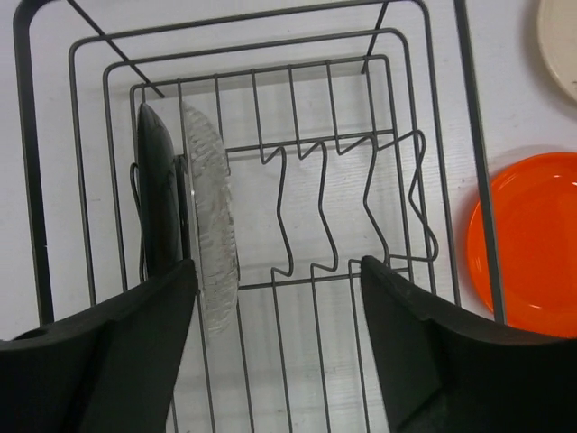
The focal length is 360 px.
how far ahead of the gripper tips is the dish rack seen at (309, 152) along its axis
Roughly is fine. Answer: 0.16 metres
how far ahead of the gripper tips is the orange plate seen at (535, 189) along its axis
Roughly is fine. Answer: 0.12 metres
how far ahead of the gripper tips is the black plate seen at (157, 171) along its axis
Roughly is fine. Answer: 0.05 metres
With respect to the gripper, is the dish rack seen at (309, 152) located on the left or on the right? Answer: right
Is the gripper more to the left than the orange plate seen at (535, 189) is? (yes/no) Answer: yes
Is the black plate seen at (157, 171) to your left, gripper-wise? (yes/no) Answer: yes
